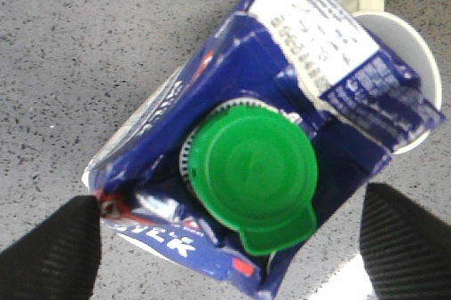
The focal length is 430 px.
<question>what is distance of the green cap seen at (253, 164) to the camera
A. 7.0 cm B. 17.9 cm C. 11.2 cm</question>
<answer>C. 11.2 cm</answer>
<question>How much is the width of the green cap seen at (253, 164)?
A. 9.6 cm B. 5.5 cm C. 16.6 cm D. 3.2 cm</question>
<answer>D. 3.2 cm</answer>
